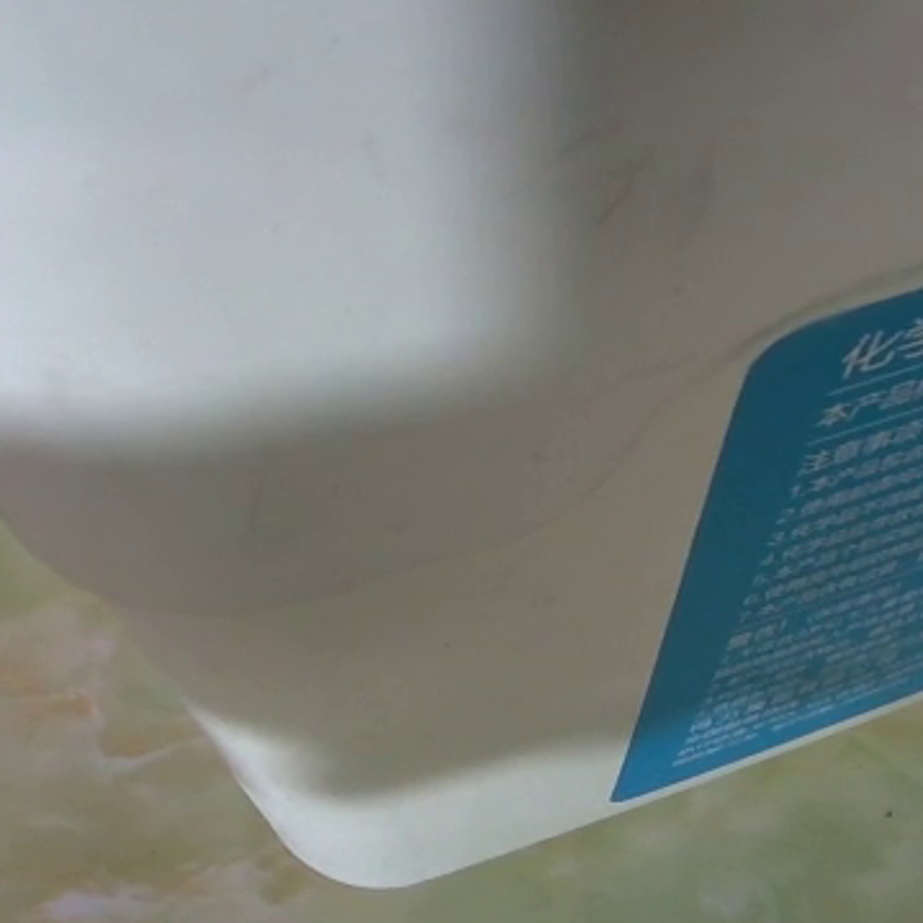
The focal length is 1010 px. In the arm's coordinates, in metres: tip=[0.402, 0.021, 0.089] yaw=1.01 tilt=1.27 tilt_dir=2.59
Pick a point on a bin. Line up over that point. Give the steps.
Bin: pixel (384, 325)
Going straight down, the gripper lands at: (446, 741)
Error right in the image ≈ -0.002 m
Error up in the image ≈ 0.002 m
Image right, in the arm's axes = (cos(yaw), sin(yaw)) = (cos(1.01), sin(1.01)) = (0.532, 0.847)
Image up, in the arm's axes = (-sin(yaw), cos(yaw)) = (-0.847, 0.532)
Move = error right × image right + error up × image up = -0.002 × (0.532, 0.847) + 0.002 × (-0.847, 0.532) = (-0.003, -0.001) m
New position = tip + move = (0.402, 0.021) + (-0.003, -0.001) = (0.399, 0.020) m
Length of the move = √((-0.003)² + (-0.001)²) = 0.003 m
Lined up before the move (within 0.02 m)? 0.003 < 0.02, so yes
